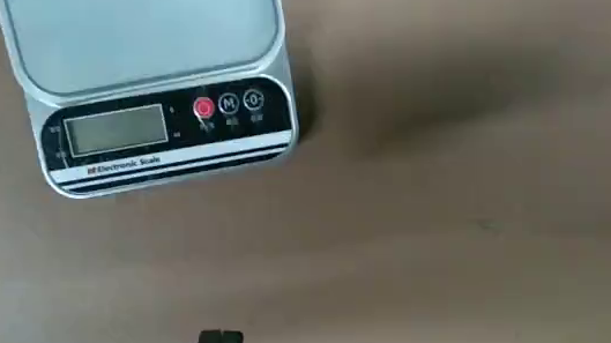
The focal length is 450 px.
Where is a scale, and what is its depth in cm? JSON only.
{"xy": [146, 30], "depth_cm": 23.4}
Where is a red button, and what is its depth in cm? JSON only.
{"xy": [202, 105], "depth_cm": 25.8}
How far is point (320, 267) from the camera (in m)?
0.302
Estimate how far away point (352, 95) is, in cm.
28.8
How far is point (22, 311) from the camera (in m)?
0.281
